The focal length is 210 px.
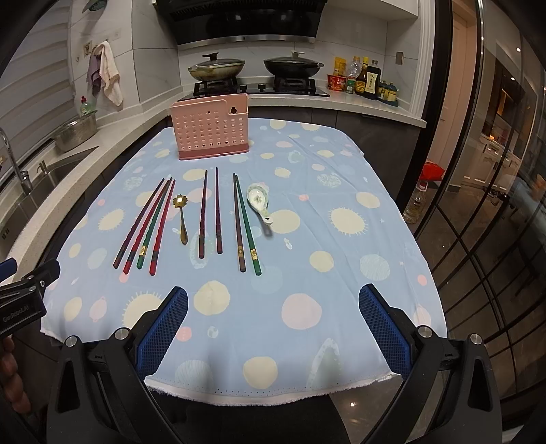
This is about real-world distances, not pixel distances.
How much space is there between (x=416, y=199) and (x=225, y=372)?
1586mm

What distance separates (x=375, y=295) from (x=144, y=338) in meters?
0.109

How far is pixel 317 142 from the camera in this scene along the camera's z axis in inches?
22.24

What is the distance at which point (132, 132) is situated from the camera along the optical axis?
0.554m

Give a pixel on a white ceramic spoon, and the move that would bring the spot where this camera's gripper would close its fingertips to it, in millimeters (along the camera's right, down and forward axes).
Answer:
[261,203], offset (-23, -80, 230)

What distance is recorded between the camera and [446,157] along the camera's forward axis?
1686 millimetres

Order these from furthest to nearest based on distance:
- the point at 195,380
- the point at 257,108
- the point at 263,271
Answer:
the point at 257,108 → the point at 263,271 → the point at 195,380

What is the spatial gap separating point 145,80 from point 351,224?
113.2cm

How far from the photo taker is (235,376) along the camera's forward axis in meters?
0.172

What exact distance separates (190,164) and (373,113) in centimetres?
85.5

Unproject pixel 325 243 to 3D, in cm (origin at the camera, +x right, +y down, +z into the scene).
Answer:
(7.4, 2.0, 30.3)

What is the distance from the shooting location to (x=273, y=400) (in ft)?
0.512

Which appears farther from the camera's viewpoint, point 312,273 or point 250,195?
point 250,195

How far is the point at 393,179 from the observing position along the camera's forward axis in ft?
3.635

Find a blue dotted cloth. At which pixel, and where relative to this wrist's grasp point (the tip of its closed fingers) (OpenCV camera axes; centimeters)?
(307, 273), offset (4.2, 2.0, 13.7)

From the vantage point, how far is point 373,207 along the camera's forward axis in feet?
1.209

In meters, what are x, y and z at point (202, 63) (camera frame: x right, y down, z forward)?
(-0.388, -0.896, 0.834)

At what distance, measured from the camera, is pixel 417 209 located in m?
1.335

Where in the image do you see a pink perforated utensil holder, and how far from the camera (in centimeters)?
(212, 132), 44.8 centimeters

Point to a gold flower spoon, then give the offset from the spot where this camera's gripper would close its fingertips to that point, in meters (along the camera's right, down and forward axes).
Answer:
(182, 219), offset (-0.156, -0.054, 0.203)
